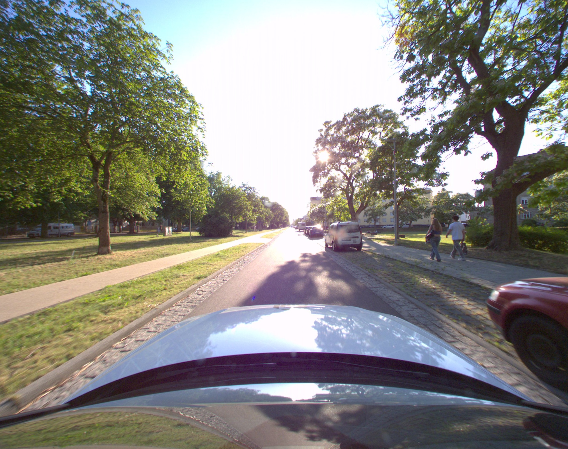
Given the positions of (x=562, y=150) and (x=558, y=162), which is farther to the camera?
(x=562, y=150)

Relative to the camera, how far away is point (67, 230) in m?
39.3

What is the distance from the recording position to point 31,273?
604 centimetres

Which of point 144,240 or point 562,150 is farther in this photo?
point 144,240

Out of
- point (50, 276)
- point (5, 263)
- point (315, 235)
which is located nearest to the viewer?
point (50, 276)

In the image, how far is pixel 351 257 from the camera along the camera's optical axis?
33.4 feet

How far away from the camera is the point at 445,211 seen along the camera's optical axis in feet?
187

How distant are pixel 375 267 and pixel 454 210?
62.4 m

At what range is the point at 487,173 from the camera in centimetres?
891

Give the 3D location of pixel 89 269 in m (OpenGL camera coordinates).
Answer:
(-6.46, -1.49, -6.93)

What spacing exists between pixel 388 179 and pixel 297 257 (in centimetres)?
1090

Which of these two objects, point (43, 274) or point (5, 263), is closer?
point (43, 274)

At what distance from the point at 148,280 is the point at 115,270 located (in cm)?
232

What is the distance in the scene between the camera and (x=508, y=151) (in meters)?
7.97

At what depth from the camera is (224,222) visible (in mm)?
26082

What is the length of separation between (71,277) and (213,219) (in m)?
20.6

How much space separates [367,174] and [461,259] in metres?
16.8

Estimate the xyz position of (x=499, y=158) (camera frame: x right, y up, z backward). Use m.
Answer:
(8.27, 2.48, -8.30)

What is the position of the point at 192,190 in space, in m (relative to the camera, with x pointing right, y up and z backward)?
(-7.85, 2.66, -17.53)

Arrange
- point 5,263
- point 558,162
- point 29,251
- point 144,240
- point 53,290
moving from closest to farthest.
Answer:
point 53,290 → point 558,162 → point 5,263 → point 29,251 → point 144,240

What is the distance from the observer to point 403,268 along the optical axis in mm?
7255

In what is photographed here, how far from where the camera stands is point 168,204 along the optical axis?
140 ft

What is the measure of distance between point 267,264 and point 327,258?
10.0 ft
